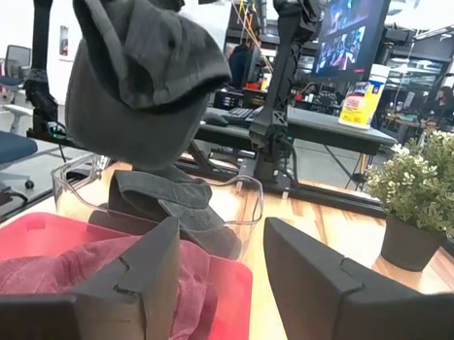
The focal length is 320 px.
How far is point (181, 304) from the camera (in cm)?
26.1
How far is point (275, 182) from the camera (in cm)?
75.5
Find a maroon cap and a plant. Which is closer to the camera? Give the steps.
Maroon cap: pixel (43, 275), depth ≈ 26.4 cm
Plant: pixel (440, 186), depth ≈ 42.1 cm
Depths: 26.4 < 42.1
Closer to the camera: maroon cap
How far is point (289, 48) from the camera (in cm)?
65.2
